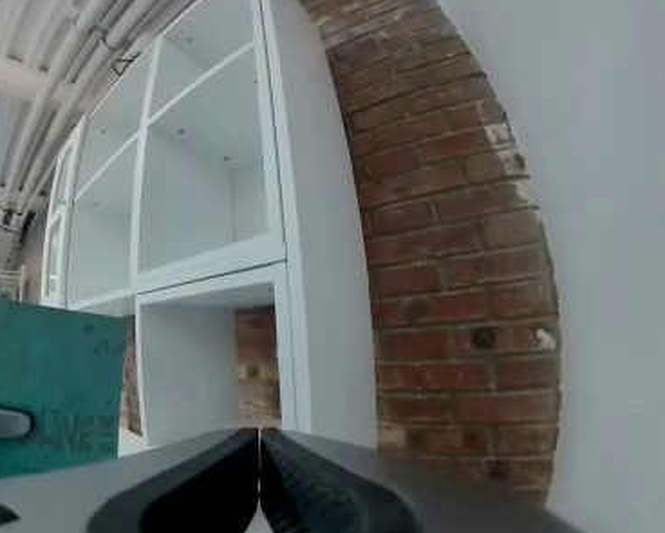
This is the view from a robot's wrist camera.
How far does the book at (46, 387) lie from the point of view of this shot? 6.4 inches from the camera.
From the surface at (13, 342), how far is the book at (46, 387)? They're about 2.4 inches apart.
Estimate the camera's range to the surface at (248, 407). It's about 23.6 inches away.
